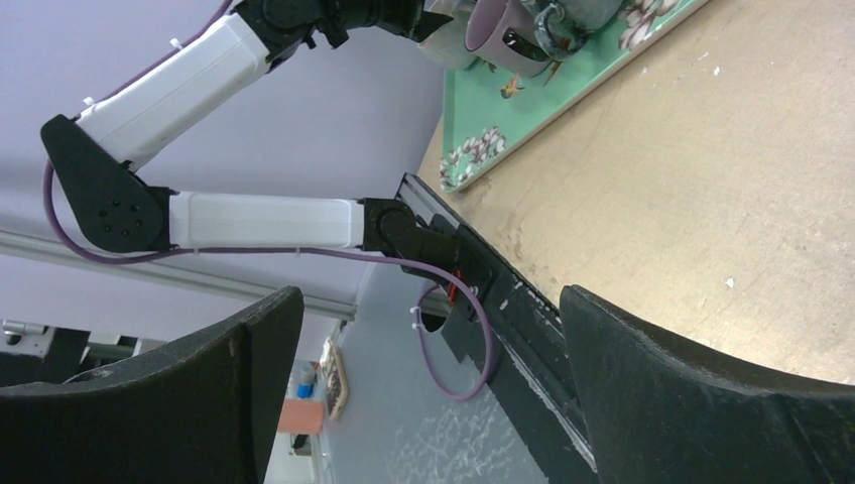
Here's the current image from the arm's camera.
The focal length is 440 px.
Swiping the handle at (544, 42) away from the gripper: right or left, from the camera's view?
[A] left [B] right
[B] right
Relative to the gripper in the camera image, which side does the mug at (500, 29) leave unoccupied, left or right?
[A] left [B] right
[A] left
